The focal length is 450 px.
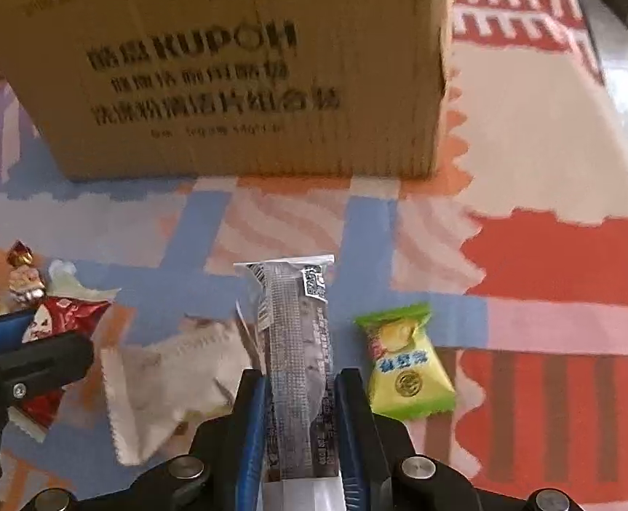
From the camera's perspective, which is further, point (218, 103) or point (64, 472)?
point (218, 103)

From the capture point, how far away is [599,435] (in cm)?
13.7

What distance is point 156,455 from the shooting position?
148 millimetres

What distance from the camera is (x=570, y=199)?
209mm

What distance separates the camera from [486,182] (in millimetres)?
223

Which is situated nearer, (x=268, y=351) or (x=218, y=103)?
(x=268, y=351)

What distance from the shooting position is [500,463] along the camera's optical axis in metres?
0.139

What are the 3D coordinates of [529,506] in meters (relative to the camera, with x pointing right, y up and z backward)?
(0.037, -0.043, -0.062)

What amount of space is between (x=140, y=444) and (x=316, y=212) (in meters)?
0.135

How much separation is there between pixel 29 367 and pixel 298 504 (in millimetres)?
88

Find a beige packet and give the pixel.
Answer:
(167,390)

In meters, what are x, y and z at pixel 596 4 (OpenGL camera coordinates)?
(1.809, 1.596, -2.110)

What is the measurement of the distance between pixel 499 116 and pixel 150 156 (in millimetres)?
213

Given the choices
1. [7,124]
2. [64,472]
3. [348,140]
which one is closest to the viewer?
[64,472]

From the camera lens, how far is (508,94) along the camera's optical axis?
272 millimetres

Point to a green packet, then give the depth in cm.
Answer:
[403, 365], 15.6 cm

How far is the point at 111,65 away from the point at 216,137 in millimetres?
66

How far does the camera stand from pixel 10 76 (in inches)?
7.54

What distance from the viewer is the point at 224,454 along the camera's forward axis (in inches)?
3.05
